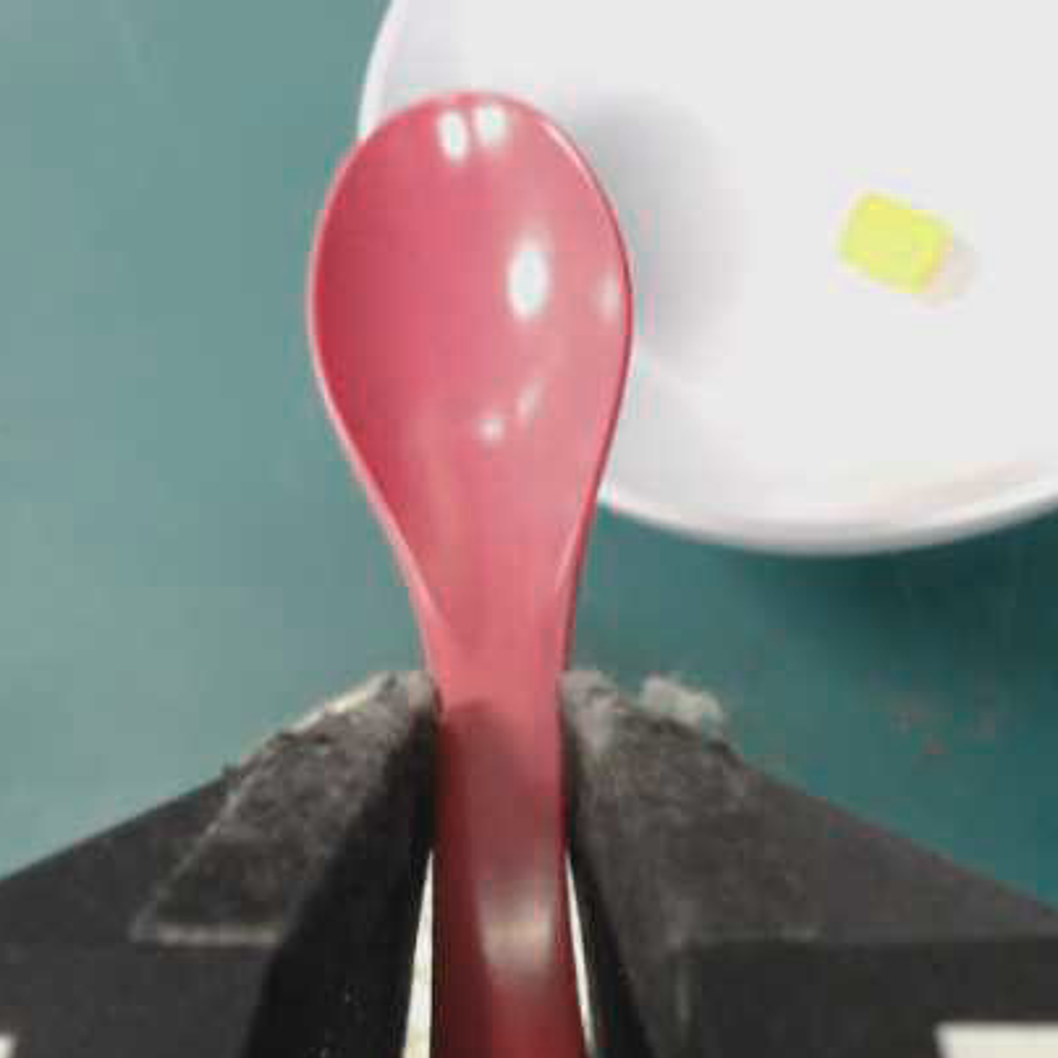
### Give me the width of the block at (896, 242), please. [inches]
0.5 in

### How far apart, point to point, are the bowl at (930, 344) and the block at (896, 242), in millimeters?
19 mm

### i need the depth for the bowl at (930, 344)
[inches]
11.3 in

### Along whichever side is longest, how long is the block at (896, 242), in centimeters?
1.9 cm

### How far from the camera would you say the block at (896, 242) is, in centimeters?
27.9 cm

